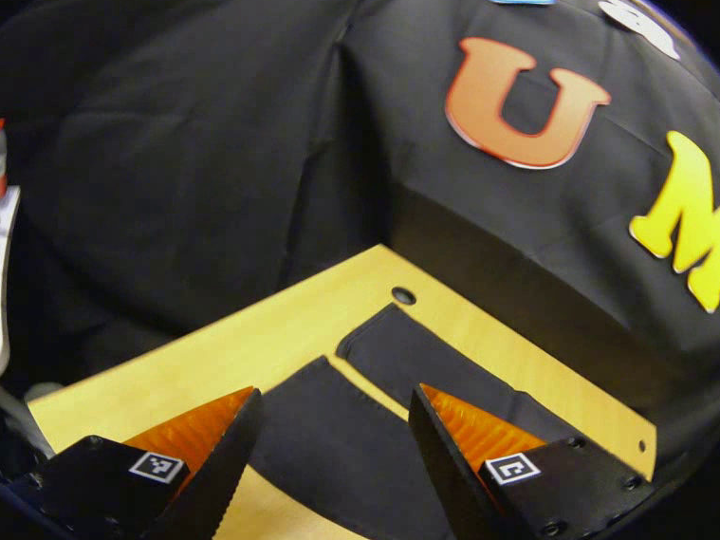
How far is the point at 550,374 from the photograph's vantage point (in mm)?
461

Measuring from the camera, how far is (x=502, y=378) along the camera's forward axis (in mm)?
408

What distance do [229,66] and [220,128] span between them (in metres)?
0.15

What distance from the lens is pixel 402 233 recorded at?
2.200ft

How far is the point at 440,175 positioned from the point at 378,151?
0.15 metres

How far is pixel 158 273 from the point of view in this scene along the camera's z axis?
2.010ft

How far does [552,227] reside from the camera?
1.631 ft

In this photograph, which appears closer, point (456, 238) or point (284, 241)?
point (456, 238)

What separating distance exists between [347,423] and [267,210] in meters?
0.56

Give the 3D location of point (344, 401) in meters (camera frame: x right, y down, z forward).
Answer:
(-0.015, 0.160, 0.297)

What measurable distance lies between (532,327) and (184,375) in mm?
665

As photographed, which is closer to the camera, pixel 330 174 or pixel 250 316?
pixel 250 316

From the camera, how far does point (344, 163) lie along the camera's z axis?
0.66 metres

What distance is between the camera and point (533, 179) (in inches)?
19.22

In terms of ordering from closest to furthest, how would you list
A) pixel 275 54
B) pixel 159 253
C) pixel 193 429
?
pixel 193 429 → pixel 275 54 → pixel 159 253

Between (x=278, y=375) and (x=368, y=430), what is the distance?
4.62 inches

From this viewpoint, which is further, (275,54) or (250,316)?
(275,54)

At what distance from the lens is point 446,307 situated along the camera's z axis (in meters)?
0.55

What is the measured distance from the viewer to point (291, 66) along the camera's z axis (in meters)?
0.49

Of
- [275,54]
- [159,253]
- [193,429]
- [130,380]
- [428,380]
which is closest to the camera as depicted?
[193,429]

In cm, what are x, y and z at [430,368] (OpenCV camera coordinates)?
(9.3, 14.5, 37.0)

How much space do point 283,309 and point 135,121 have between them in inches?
19.31

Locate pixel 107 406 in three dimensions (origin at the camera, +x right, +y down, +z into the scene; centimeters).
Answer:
(-23.2, 14.5, 18.0)
